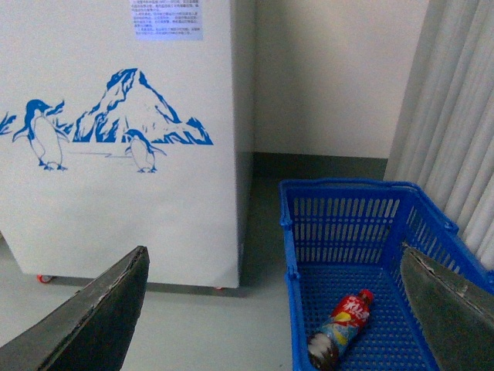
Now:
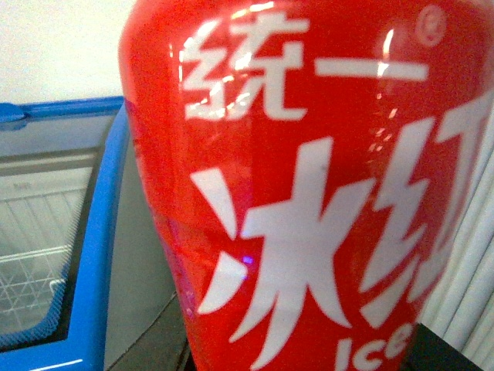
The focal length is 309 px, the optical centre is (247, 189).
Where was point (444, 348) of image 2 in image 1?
on the gripper
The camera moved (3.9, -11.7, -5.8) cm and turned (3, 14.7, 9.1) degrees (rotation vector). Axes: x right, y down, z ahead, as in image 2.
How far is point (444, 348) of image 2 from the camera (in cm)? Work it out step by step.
Match in image 1: it moves with the camera, so can't triangulate
Estimated depth ≈ 6.3 cm
